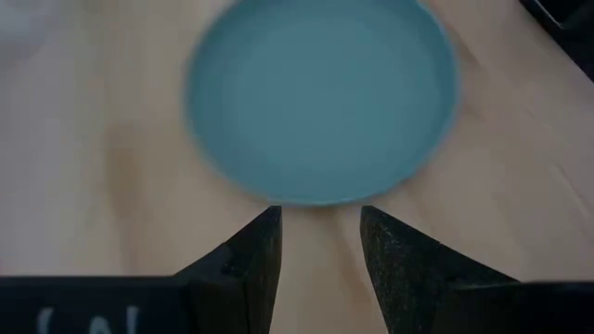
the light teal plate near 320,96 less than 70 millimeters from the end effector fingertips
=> Nope.
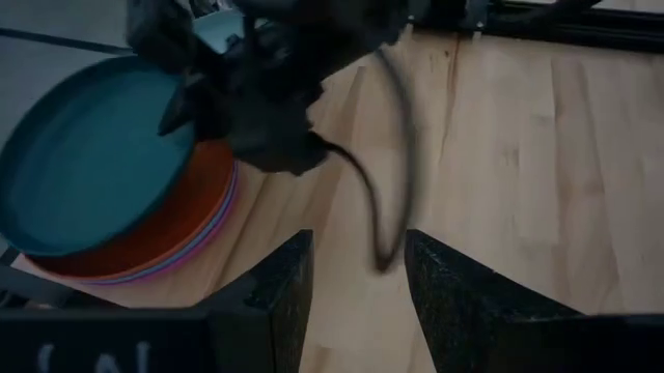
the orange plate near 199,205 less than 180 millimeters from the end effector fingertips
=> Nope.
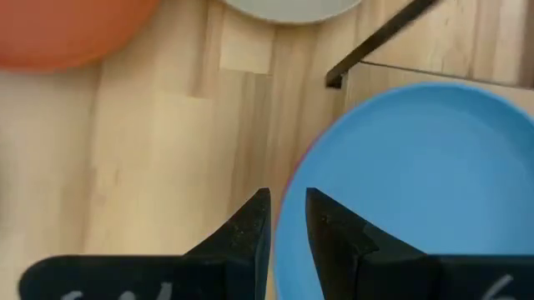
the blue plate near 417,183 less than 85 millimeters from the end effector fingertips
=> Nope.
